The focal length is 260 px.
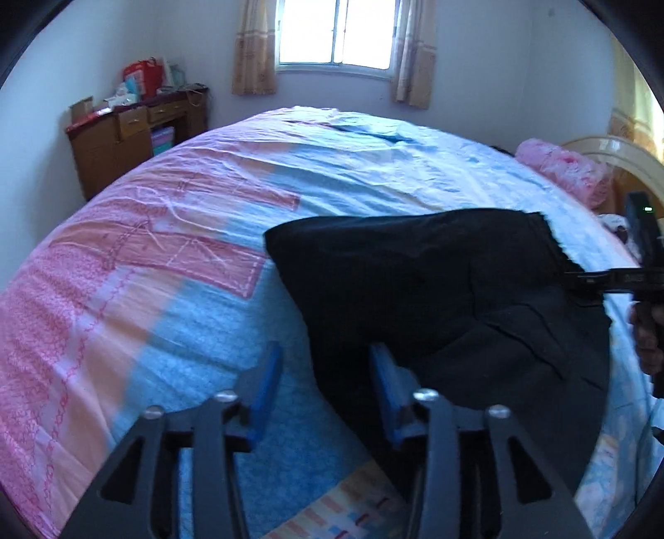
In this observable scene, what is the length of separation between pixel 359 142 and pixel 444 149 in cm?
32.1

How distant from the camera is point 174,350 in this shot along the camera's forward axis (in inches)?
4.75

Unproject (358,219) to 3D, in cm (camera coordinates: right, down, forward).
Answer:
(2.2, -4.1, 15.8)

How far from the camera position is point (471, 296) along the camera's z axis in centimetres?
12.6

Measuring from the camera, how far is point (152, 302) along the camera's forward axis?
0.453ft

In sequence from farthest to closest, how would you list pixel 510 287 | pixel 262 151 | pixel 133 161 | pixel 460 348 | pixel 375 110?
pixel 375 110, pixel 133 161, pixel 262 151, pixel 510 287, pixel 460 348

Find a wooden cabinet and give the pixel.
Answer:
(124, 141)

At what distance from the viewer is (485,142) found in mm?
1676

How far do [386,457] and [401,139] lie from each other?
0.722m

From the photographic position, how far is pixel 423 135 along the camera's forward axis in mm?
756

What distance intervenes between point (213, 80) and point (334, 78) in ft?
3.538

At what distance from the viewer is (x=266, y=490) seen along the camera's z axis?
0.274 ft

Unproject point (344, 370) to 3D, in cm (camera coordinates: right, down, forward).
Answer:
(0.9, 3.9, 10.9)

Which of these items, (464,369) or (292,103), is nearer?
(464,369)

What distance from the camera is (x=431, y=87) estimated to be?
148.1 cm

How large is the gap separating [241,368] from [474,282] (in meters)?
0.140

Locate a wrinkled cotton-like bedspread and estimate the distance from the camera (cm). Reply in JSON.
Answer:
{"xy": [166, 269], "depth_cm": 15.8}

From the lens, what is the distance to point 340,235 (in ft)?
0.451

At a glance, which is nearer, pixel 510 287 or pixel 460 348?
pixel 460 348
